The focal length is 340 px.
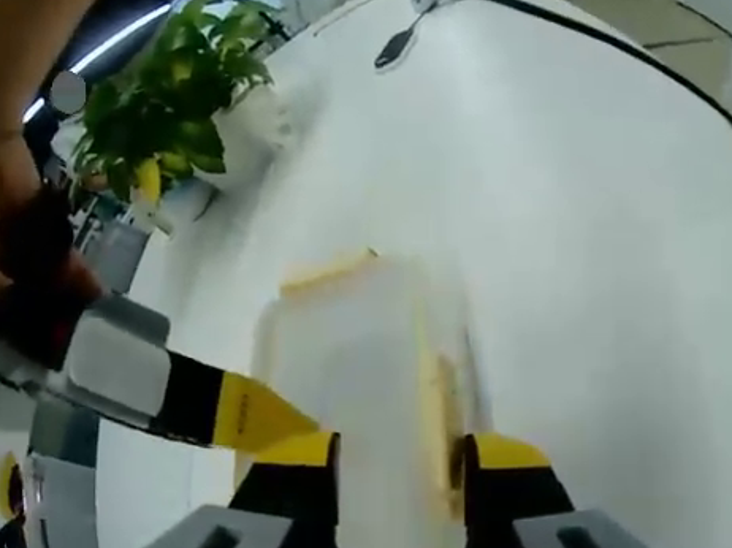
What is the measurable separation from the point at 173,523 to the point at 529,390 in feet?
1.407

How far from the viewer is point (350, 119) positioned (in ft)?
1.345

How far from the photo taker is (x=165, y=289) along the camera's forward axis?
572 millimetres

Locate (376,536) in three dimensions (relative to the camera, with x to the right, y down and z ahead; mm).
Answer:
(1, 136, 135)

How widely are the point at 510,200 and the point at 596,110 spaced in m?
0.116

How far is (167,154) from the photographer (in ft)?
1.195

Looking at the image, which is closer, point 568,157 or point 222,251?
point 568,157

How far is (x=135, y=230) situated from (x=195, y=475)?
7.842ft

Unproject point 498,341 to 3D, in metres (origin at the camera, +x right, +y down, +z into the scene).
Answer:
(0.073, 0.038, 0.175)

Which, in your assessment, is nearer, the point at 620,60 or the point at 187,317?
the point at 620,60

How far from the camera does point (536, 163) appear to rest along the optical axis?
0.692ft

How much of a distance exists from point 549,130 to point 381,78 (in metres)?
0.302

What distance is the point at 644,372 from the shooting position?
0.117 meters

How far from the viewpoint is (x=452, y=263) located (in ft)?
0.711

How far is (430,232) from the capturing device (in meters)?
0.241

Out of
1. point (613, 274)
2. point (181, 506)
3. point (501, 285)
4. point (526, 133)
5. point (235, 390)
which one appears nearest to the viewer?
point (235, 390)

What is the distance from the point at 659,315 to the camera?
0.122 metres

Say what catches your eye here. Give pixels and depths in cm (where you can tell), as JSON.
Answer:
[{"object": "clear plastic food container", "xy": [362, 426]}, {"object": "potted plant", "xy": [171, 86], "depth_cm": 33.8}, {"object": "yellow latch", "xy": [330, 271]}, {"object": "white worktop", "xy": [615, 252], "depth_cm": 15.1}]
